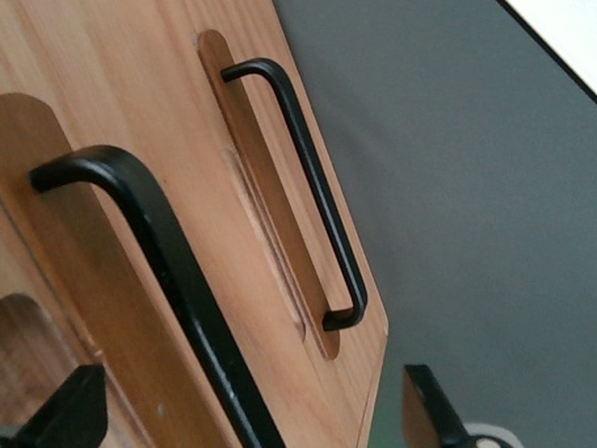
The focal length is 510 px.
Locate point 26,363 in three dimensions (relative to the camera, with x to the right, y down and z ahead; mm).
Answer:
(-71, 36, 131)

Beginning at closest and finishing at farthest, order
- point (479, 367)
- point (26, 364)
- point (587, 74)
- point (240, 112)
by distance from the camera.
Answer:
point (26, 364), point (240, 112), point (587, 74), point (479, 367)

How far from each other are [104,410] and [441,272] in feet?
1.100

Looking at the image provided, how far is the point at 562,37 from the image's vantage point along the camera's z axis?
0.323 metres

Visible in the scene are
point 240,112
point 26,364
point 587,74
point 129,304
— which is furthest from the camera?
point 587,74

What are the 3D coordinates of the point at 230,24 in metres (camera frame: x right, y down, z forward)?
(-0.040, -0.116, 0.287)

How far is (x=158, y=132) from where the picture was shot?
198 mm

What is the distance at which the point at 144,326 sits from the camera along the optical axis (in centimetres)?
16.3

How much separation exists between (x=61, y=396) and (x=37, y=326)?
0.92 inches

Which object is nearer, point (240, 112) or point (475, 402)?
point (240, 112)

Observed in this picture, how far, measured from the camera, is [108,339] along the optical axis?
0.148 meters

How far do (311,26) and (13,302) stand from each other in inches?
11.86

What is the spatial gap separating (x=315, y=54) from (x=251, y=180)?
15.5 centimetres

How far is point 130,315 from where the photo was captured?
0.520 feet

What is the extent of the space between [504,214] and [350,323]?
0.532 feet

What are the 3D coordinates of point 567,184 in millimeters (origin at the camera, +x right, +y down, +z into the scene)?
(192, -29, 366)

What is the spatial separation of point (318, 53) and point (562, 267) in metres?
0.248

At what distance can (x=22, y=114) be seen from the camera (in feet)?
0.445

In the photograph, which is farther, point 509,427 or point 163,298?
point 509,427

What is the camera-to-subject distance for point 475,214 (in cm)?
39.6

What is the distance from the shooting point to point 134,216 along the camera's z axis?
0.128 metres

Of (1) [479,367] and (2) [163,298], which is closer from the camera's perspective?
(2) [163,298]

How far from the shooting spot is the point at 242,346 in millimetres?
223
